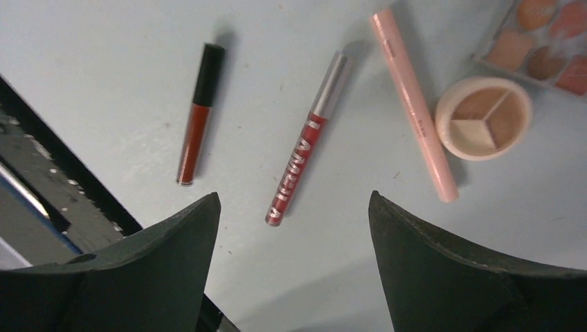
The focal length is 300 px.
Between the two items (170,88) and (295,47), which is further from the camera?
(170,88)

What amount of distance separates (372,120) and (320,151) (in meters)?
0.042

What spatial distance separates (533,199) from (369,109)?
0.130 meters

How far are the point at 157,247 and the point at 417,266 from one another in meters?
0.076

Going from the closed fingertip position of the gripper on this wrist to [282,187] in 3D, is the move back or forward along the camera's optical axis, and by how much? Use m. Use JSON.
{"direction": "forward", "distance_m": 0.065}

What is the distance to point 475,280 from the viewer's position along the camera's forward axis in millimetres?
61

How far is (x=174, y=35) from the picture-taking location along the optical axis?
19.2 centimetres

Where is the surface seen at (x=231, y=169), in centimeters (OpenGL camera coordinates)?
(-4.9, -0.3, -22.6)

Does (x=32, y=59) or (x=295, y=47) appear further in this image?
(x=32, y=59)

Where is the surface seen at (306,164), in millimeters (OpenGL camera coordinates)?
(7, 1, -206)

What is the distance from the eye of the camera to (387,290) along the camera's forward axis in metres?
0.118

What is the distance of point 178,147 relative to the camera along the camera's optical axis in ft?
0.737

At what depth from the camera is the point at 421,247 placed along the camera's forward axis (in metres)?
0.087

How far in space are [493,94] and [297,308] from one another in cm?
23.3

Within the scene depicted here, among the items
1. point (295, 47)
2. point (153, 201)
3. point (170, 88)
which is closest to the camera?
point (295, 47)

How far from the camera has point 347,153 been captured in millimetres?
208

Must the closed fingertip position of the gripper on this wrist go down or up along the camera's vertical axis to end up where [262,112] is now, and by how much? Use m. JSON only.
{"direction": "up", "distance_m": 0.054}

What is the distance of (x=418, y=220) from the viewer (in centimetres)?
10.5

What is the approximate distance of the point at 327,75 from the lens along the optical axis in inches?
7.19

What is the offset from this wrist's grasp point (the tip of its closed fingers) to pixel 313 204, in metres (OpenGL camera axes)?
(0.015, -0.012, -0.079)

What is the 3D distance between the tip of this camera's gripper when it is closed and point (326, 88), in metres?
0.076

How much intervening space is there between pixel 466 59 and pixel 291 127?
114 mm

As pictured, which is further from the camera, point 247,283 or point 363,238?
point 247,283

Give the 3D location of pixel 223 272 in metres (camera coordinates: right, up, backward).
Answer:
(-0.066, -0.098, -0.272)

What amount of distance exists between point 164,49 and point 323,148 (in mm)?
125

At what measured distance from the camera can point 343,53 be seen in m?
0.180

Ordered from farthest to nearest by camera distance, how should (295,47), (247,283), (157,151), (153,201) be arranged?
(247,283) → (153,201) → (157,151) → (295,47)
